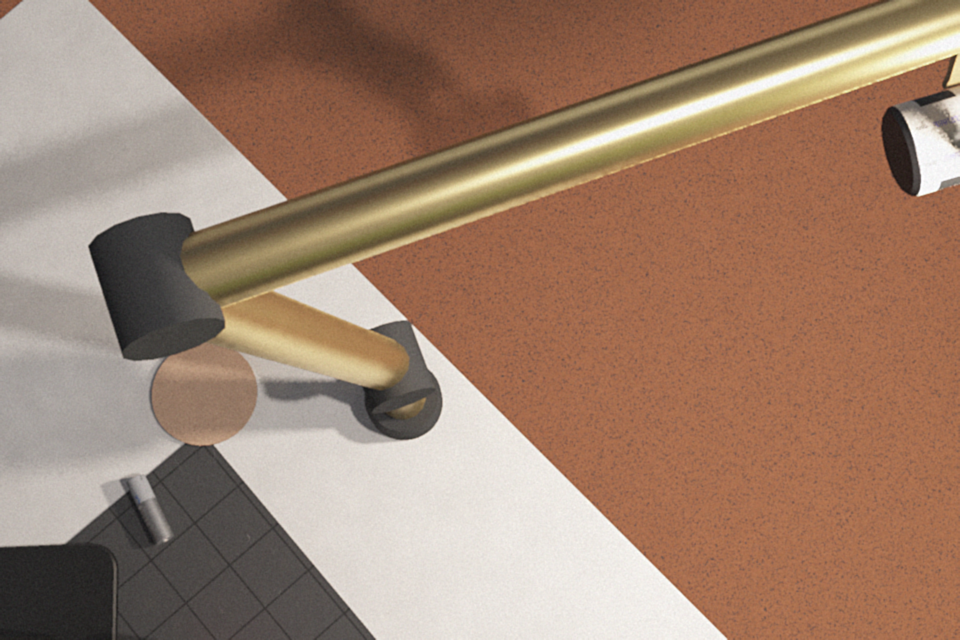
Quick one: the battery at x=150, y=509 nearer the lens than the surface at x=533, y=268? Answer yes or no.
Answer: Yes.
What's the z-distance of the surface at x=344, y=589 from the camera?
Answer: 1.20 meters.
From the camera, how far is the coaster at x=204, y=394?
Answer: 1.24 meters.
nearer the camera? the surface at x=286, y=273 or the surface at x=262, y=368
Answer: The surface at x=286, y=273.
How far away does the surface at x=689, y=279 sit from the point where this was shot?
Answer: 2.18 meters.
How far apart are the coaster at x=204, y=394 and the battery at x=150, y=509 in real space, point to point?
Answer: 0.12 meters.
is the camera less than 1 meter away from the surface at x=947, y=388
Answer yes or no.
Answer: No.
